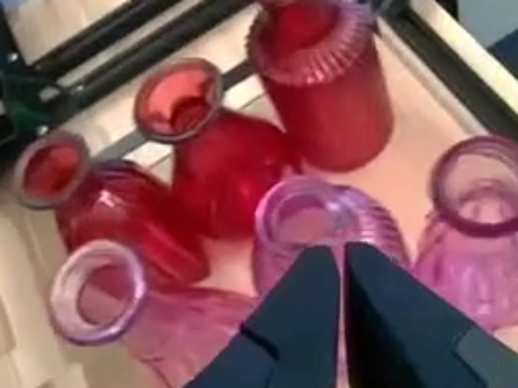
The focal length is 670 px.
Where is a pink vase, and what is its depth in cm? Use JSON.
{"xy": [488, 250], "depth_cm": 24.3}
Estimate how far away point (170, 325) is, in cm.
24.3
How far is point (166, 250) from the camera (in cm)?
33.2
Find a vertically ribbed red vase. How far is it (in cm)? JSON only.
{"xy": [312, 54], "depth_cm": 29.3}
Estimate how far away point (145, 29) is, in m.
0.656
